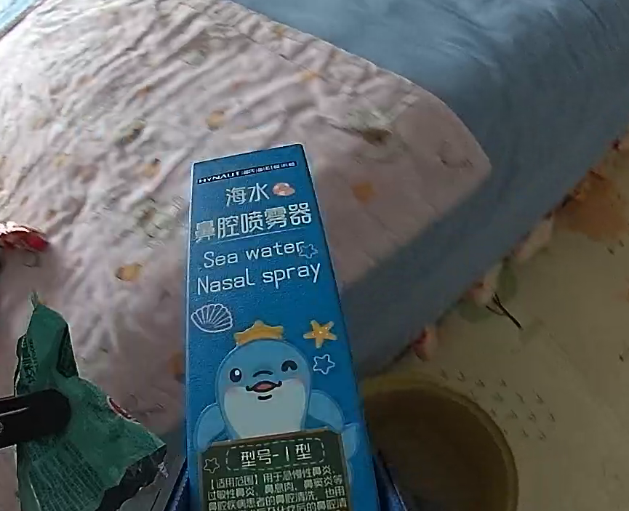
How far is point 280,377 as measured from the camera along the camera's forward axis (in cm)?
11.0

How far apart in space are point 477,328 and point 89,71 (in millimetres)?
746

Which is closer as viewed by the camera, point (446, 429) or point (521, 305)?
point (446, 429)

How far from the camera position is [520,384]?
0.710m

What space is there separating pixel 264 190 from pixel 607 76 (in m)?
0.512

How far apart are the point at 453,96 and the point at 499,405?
0.560m

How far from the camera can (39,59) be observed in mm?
593

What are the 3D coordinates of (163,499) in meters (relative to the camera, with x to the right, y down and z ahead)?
(-0.033, 0.052, 0.083)

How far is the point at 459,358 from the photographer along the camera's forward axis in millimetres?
755

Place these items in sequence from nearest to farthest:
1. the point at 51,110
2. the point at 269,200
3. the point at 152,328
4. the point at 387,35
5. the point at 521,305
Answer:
the point at 269,200 → the point at 152,328 → the point at 387,35 → the point at 51,110 → the point at 521,305

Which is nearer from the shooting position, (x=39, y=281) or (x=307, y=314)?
(x=307, y=314)

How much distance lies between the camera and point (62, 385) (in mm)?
160

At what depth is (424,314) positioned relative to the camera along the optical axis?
1.759 ft

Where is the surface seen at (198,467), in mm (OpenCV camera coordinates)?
(-28, 50, 95)

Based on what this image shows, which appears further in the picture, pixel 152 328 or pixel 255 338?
pixel 152 328

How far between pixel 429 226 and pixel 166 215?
8.37 inches

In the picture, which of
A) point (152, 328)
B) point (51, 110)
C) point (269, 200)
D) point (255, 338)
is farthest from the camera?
point (51, 110)

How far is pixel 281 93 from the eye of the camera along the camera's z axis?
15.06 inches

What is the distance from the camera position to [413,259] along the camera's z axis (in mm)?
412

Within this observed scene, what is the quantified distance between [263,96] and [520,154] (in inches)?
10.02

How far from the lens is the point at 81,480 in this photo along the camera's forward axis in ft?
0.473

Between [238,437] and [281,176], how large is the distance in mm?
95

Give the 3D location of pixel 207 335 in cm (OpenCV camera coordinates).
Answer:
(-3.0, 2.2, 12.0)
